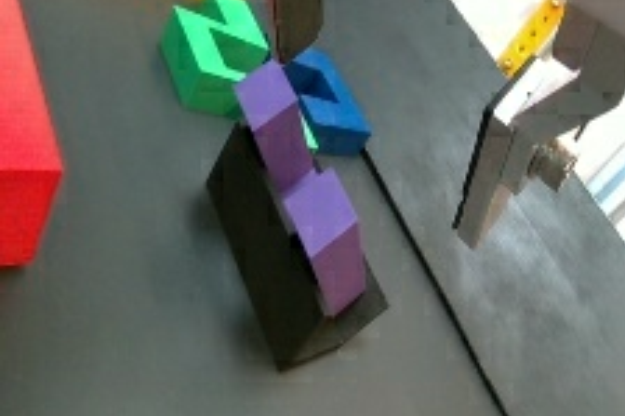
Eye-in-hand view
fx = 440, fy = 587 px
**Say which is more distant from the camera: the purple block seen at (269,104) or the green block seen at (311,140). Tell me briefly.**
It would be the green block.

